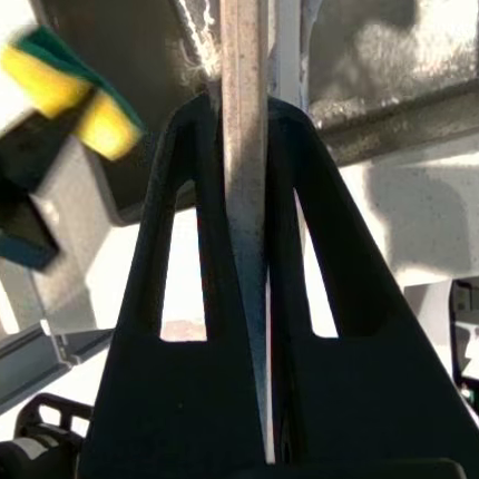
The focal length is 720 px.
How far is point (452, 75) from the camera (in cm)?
66.7
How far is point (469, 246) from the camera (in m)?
0.52
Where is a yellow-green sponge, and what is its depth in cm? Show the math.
Pixel: (49, 71)
Endpoints: (50, 117), (92, 71)
Span in the image = sqrt((92 - 50)^2 + (117 - 71)^2) = 62 px
Actual span: about 3.9 cm
Depth = focal length * actual span / span in the image = 720 * 3.9 / 62 = 45.3 cm
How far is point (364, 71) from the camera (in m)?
0.72
